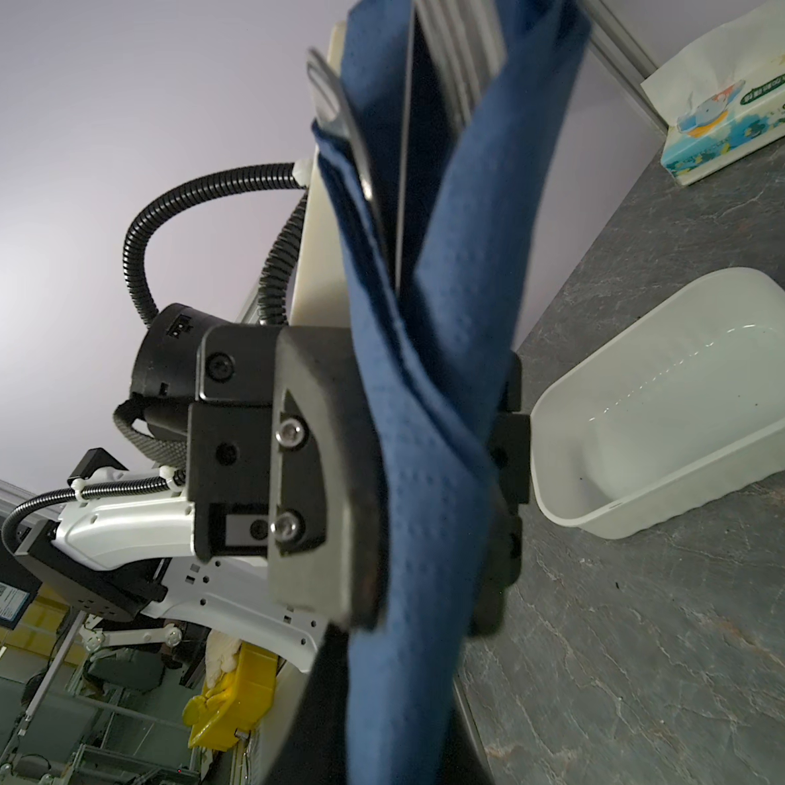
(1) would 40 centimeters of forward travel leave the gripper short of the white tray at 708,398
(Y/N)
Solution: N.
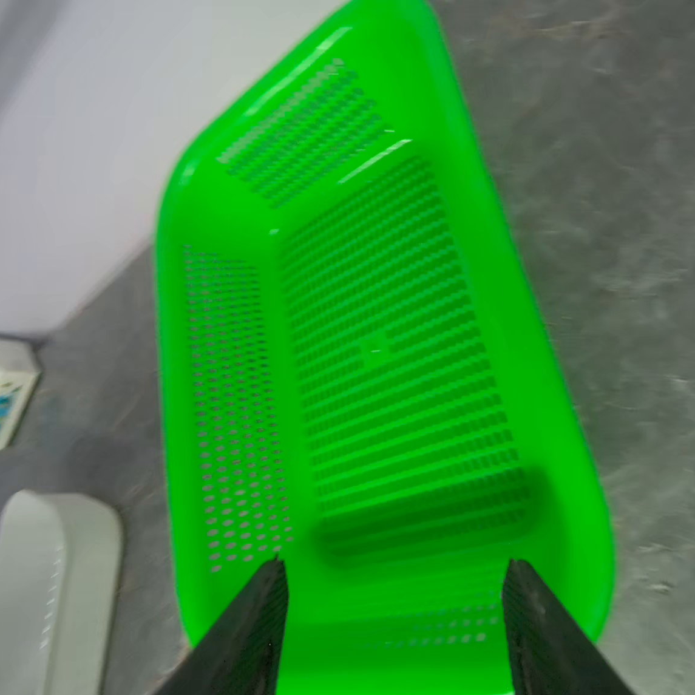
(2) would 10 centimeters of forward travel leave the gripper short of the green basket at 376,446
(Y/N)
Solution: Y.
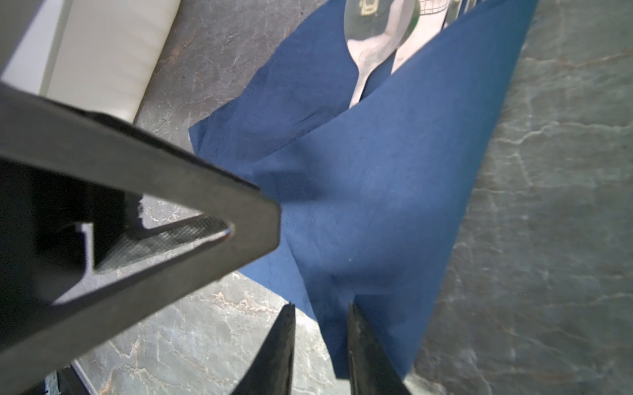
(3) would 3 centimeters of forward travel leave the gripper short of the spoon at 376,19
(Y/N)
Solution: Y.
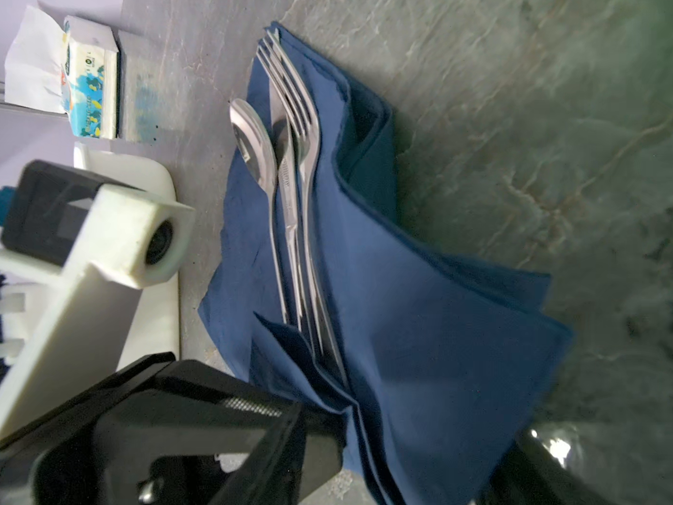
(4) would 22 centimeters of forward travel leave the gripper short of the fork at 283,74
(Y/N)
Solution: N.
